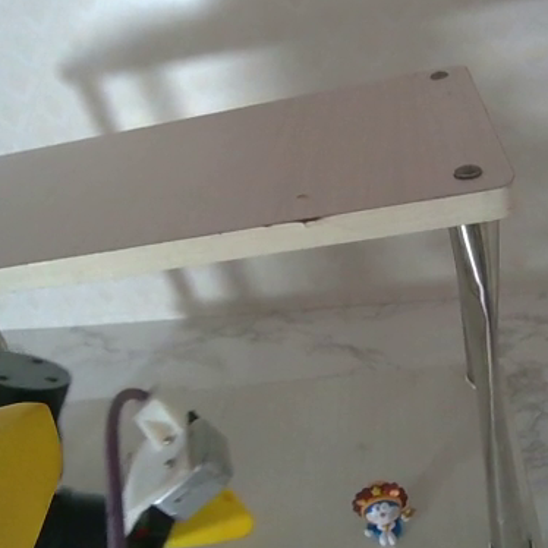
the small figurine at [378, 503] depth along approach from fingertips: 0.21 meters
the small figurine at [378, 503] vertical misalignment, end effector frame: 0.28 meters down
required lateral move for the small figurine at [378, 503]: Right
